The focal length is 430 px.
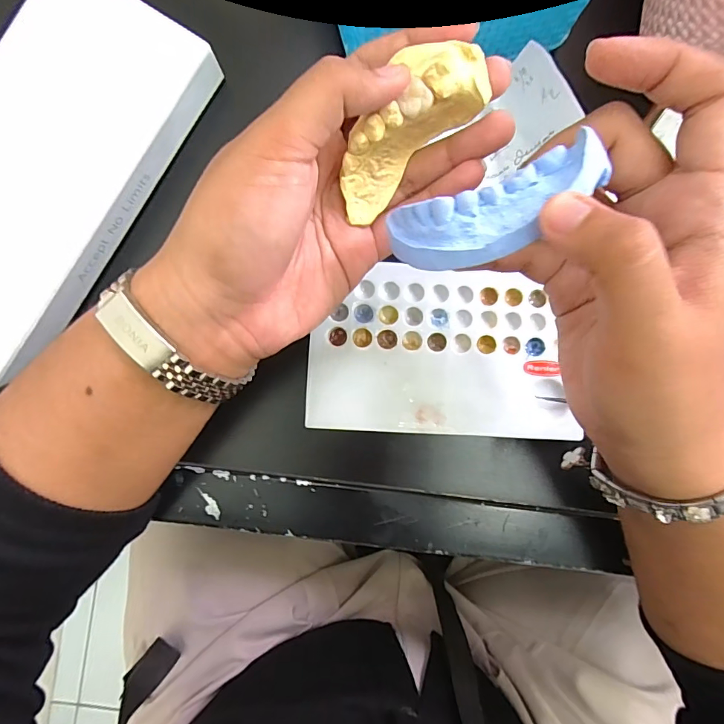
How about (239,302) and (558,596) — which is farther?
(558,596)

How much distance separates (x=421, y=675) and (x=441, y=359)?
0.770 feet

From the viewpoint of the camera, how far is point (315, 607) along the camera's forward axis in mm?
371

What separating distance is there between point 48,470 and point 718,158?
24.9 centimetres

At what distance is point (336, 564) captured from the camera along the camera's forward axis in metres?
0.398

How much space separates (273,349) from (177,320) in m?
0.037

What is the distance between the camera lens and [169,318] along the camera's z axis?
153mm

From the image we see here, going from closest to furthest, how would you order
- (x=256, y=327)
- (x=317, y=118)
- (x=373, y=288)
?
(x=317, y=118) → (x=256, y=327) → (x=373, y=288)

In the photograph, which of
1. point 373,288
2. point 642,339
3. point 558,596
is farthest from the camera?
point 558,596

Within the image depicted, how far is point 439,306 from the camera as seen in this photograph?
0.796ft

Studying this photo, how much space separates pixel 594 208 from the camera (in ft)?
0.401

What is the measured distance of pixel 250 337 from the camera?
0.165 metres

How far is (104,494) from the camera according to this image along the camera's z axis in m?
0.182

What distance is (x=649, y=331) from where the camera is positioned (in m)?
0.118

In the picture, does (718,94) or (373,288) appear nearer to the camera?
(718,94)

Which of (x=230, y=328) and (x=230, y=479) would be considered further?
(x=230, y=479)

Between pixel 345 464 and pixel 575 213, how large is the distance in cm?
32.7

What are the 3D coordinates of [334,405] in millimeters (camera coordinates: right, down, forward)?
(-15, 24, 240)

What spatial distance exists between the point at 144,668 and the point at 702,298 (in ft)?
1.354

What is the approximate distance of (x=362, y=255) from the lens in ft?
0.603

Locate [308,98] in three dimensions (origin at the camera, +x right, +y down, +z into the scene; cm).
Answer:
(-1.7, -8.3, 13.7)

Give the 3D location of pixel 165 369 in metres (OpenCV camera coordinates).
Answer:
(-0.071, 0.003, 0.157)

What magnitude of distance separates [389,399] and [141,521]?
0.471 feet
